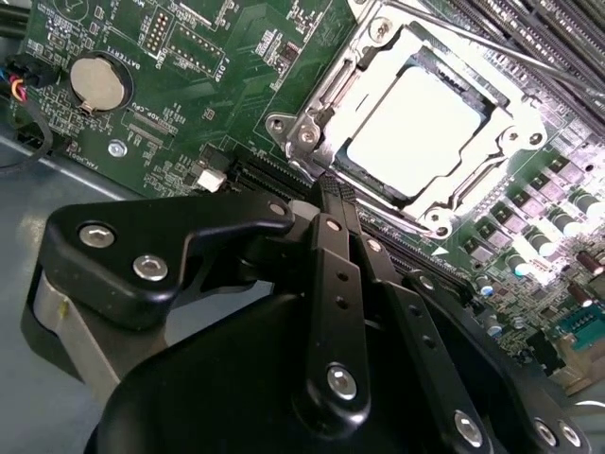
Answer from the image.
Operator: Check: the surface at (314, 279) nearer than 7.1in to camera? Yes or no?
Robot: Yes.
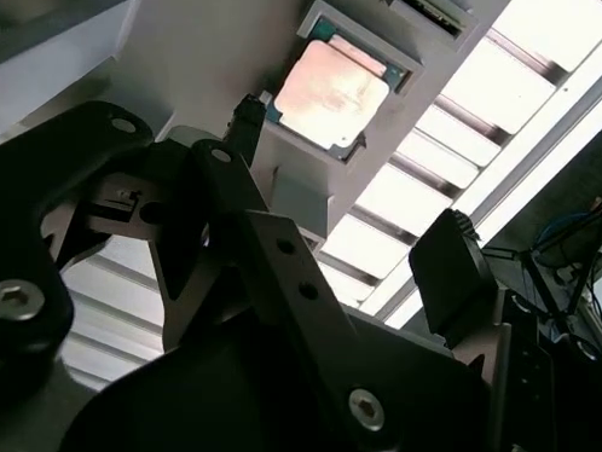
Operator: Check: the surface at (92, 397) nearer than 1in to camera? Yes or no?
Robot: No.
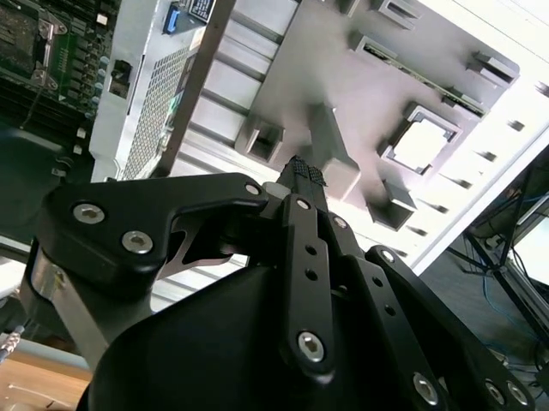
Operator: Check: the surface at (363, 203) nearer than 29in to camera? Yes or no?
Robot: Yes.
